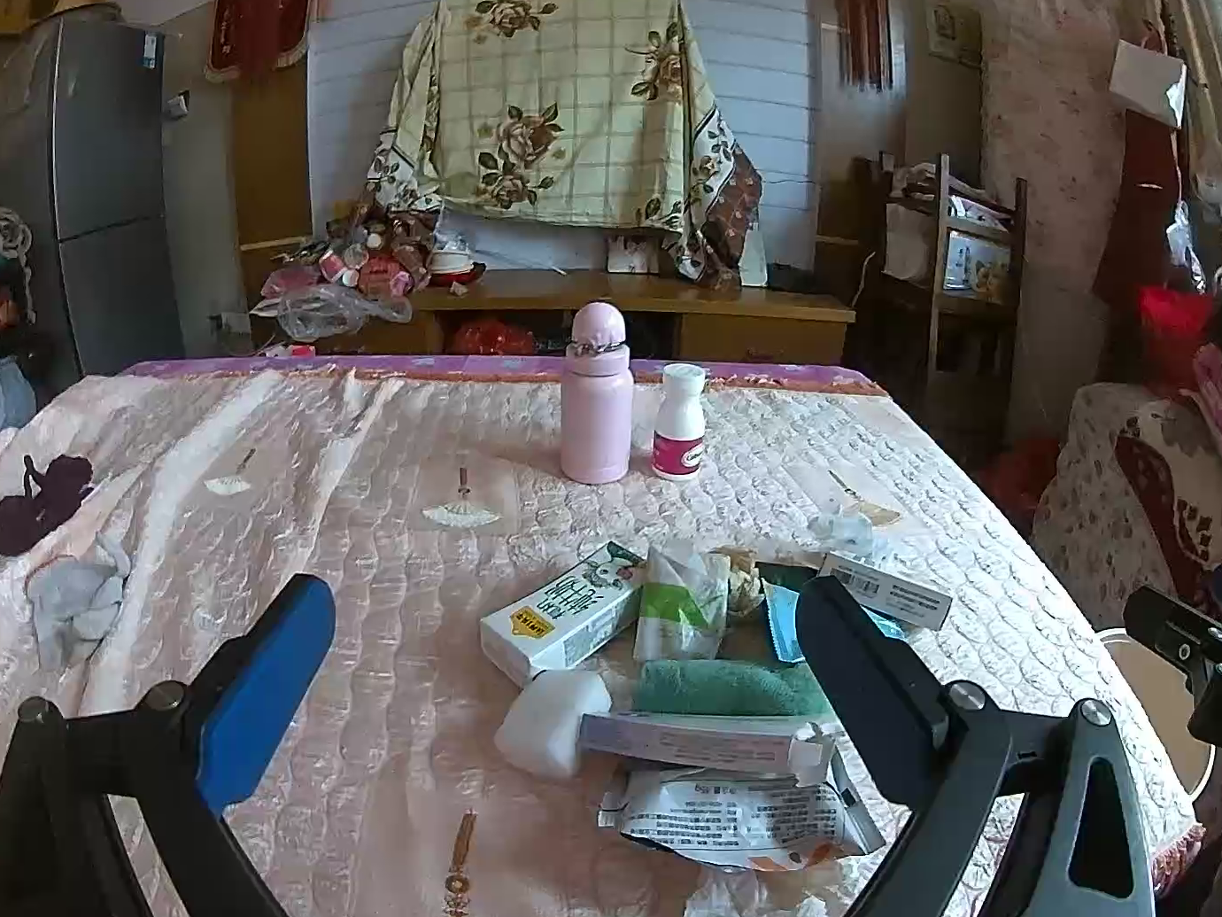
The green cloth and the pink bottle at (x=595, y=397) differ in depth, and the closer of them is the green cloth.
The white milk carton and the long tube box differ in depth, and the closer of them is the long tube box.
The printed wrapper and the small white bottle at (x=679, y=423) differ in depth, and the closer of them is the printed wrapper.
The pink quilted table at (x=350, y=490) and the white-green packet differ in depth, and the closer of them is the white-green packet.
